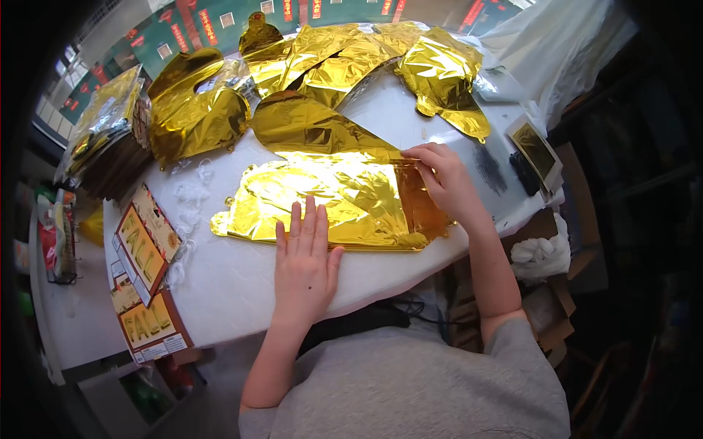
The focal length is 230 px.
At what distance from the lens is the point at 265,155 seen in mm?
344

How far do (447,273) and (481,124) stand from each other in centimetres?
71.6

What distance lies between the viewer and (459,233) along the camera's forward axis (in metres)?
0.37

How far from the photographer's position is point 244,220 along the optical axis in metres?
0.32

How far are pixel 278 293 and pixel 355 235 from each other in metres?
0.14

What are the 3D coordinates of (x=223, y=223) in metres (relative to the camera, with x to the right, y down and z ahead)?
(-0.216, -0.016, 0.315)

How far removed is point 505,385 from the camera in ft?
0.55

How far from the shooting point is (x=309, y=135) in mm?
348

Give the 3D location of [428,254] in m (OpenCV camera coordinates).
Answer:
(0.114, 0.035, 0.360)

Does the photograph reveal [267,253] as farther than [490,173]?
No

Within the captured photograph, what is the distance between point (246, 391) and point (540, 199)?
743 millimetres

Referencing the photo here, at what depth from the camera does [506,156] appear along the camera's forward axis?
426mm

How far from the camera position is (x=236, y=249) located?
12.43 inches

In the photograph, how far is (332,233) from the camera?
1.078ft

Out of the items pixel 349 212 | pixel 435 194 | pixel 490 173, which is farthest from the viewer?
pixel 490 173

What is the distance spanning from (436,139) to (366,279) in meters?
0.30

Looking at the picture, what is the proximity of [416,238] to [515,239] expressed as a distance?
1.668ft

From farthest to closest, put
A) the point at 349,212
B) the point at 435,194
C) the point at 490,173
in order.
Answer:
1. the point at 490,173
2. the point at 349,212
3. the point at 435,194

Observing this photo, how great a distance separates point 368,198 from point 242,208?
0.658ft

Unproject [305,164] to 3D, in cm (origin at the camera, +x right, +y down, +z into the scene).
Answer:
(-8.7, -11.2, 35.0)

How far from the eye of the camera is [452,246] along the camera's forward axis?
367 mm

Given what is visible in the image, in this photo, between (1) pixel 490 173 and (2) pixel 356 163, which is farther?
(1) pixel 490 173
